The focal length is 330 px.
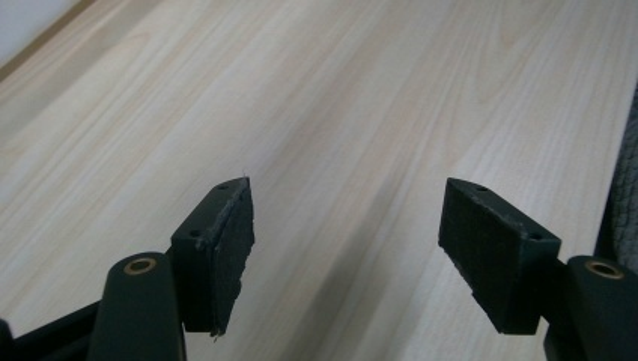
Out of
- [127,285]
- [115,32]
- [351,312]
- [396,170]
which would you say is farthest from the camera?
[115,32]

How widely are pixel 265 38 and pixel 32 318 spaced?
0.526 ft

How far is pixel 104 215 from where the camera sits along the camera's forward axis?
139mm

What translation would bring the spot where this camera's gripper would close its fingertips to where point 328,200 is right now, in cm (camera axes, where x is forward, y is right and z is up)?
(3.1, -0.5, -0.1)

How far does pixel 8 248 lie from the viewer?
0.133 m

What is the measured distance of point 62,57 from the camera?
0.543 feet

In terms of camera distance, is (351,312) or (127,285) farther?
(351,312)

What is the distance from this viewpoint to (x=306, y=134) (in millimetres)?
156

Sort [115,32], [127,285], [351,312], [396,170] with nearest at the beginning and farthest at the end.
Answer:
[127,285] → [351,312] → [396,170] → [115,32]

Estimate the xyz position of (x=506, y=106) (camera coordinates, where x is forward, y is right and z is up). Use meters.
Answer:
(0.165, 0.095, 0.038)

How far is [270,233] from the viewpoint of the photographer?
139mm

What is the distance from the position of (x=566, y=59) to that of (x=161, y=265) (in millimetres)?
217

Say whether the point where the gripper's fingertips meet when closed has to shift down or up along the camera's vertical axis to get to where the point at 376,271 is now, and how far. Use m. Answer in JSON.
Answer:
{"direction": "down", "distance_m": 0.030}

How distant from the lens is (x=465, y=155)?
0.155m

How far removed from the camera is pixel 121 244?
5.32 inches

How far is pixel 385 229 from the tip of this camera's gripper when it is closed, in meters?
0.036

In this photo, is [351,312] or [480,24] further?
[480,24]

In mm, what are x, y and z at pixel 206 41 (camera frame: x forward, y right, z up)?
(172, -60, 74)

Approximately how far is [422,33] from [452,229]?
128 mm

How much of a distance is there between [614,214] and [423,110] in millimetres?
98

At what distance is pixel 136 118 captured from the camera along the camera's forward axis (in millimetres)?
155

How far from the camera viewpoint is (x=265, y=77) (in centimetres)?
16.6

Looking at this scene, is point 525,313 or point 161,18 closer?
point 525,313

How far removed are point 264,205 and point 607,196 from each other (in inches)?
6.22

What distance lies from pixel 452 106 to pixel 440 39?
1.66 inches

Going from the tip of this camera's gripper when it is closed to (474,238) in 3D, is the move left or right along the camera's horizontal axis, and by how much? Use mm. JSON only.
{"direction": "right", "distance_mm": 31}

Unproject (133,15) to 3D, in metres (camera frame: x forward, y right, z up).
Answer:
(0.177, -0.101, 0.090)
